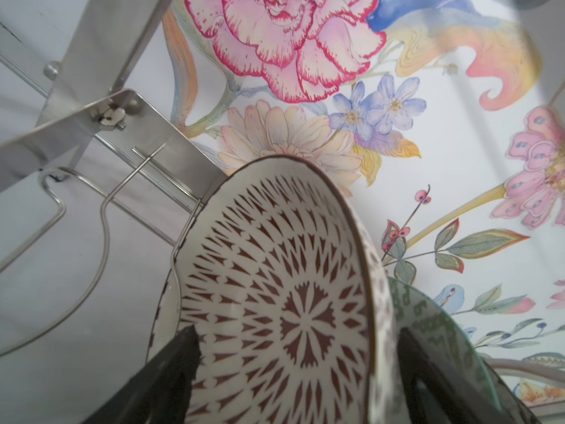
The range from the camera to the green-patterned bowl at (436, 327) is 11.7 centimeters.
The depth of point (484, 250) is 28.3 centimeters.
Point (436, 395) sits 7.0 centimeters from the camera.
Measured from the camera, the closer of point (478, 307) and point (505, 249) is point (505, 249).
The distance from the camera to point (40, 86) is 17.2 centimeters.
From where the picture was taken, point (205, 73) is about 19.9 centimeters away.
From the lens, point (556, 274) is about 29.0 centimeters away.
